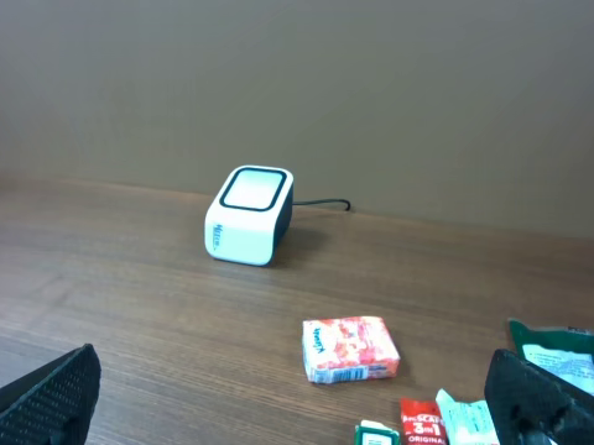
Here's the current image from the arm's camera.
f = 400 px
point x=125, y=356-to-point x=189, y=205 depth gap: 305 mm
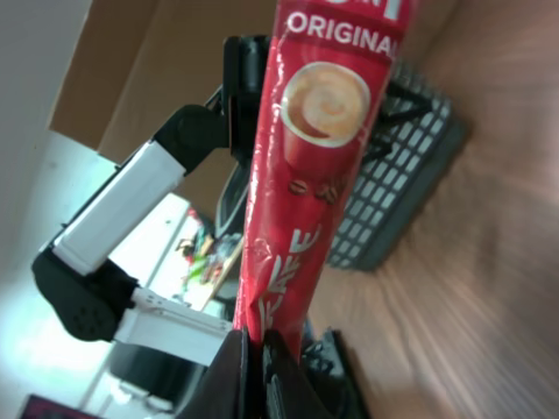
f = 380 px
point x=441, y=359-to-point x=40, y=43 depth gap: 1576 mm
